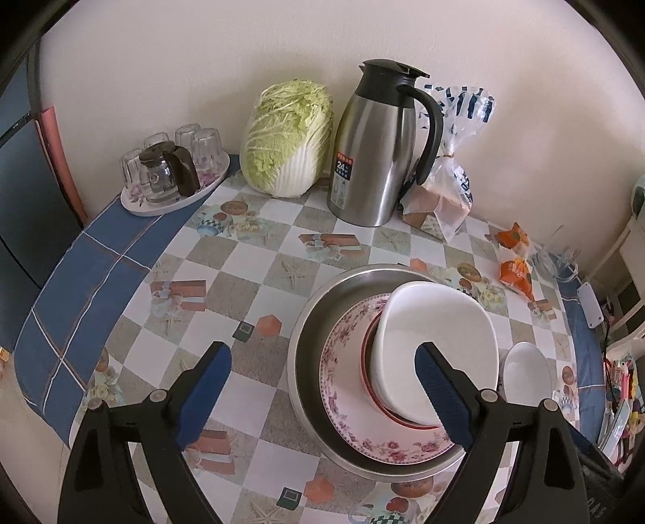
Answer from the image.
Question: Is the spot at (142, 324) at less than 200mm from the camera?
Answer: nope

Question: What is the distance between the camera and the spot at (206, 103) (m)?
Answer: 0.440

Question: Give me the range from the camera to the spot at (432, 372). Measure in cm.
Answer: 9.3

